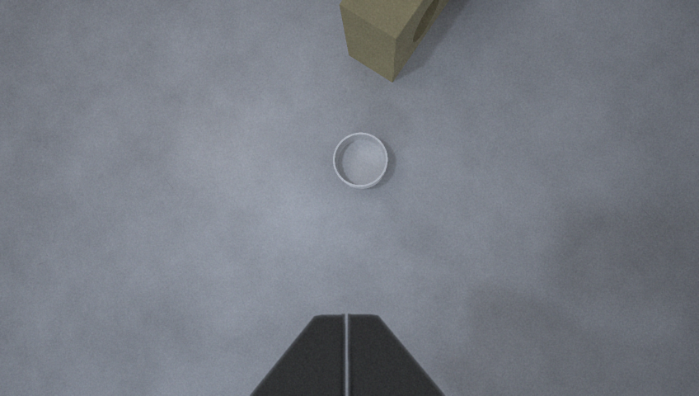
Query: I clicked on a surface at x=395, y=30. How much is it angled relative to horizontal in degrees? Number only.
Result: 1
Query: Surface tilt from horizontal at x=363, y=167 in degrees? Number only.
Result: 0
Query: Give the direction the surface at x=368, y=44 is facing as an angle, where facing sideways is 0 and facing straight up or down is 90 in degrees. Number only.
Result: 0
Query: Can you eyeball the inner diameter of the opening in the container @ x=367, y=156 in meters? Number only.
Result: 0.041
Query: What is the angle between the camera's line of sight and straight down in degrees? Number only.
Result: 7
